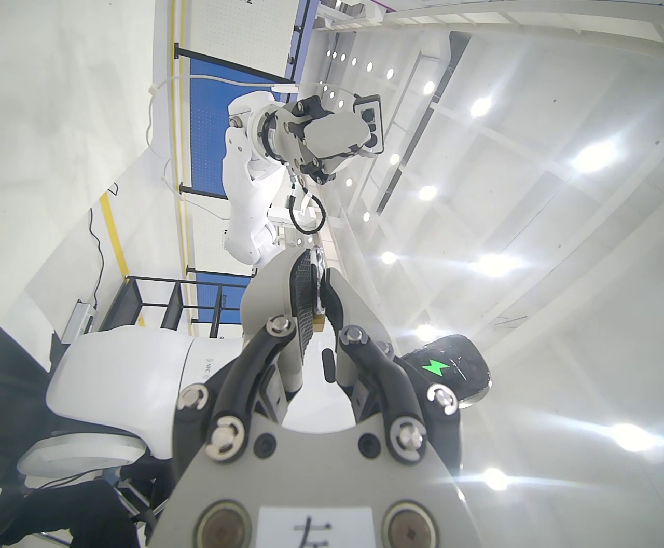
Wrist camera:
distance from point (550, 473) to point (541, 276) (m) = 2.5
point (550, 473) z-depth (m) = 2.8
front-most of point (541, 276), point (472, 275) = point (541, 276)
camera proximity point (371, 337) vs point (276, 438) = point (276, 438)
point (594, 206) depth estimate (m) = 2.7
